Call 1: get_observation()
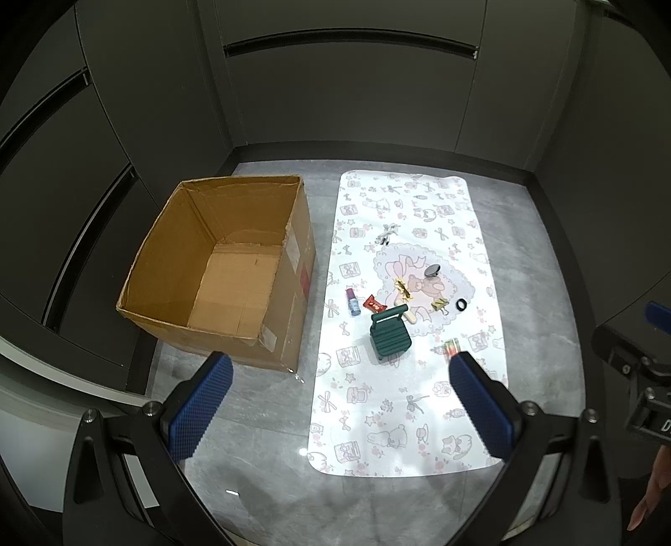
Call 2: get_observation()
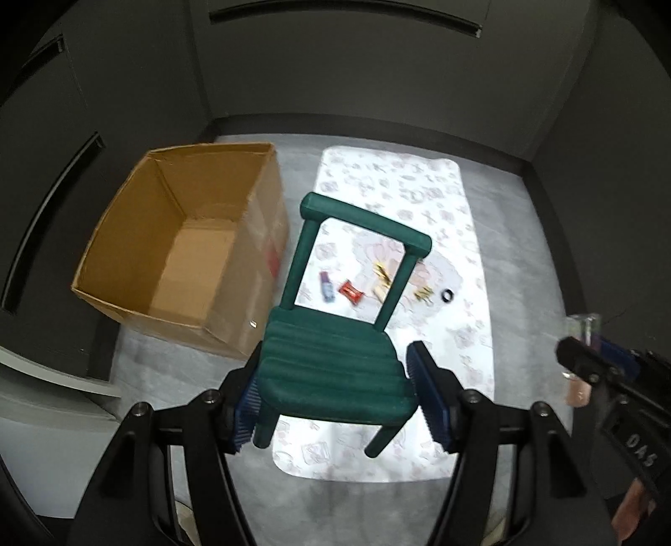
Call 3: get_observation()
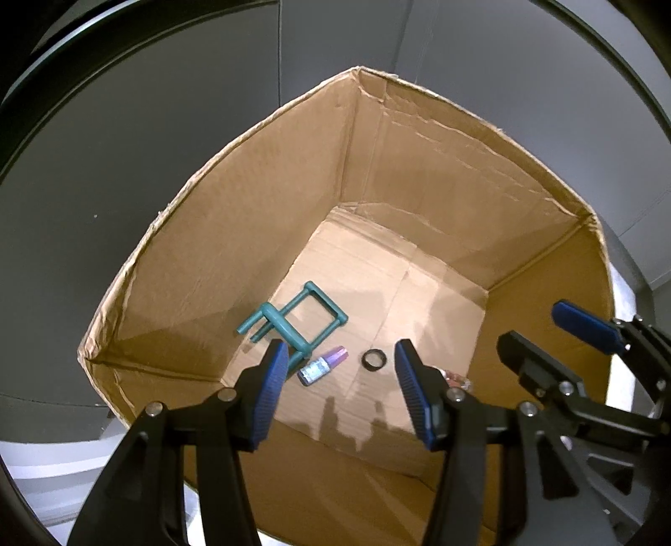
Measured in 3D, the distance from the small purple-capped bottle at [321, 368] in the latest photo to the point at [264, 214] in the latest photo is 16 cm.
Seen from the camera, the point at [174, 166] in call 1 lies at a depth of 45 cm.
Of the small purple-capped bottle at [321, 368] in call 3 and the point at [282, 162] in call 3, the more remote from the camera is the small purple-capped bottle at [321, 368] in call 3.
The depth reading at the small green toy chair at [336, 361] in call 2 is 9 cm.
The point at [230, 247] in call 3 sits 16 cm from the camera.
